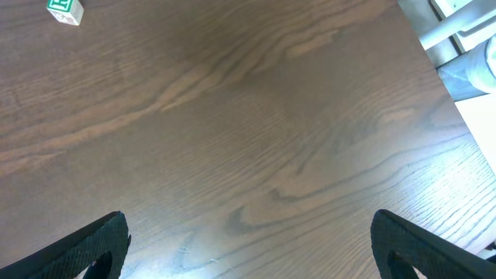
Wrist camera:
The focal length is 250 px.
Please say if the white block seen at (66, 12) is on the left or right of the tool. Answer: Left
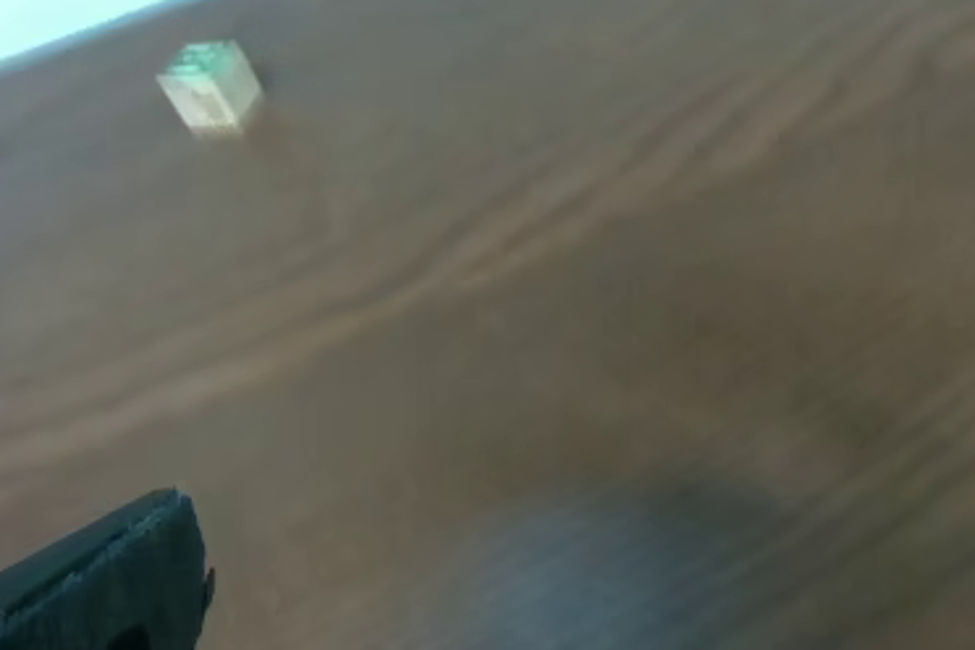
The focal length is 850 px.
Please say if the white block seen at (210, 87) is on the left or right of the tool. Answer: Left
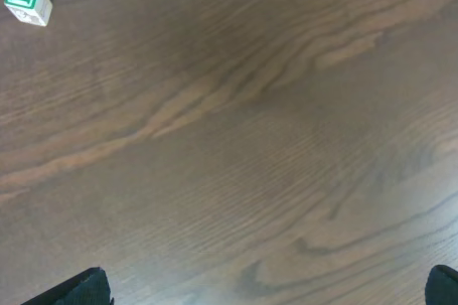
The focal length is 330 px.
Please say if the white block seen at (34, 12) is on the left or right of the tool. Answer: Left
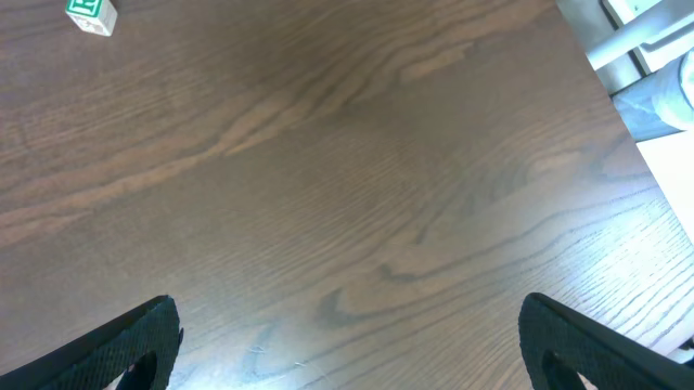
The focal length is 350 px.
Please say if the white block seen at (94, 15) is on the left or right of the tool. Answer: Left
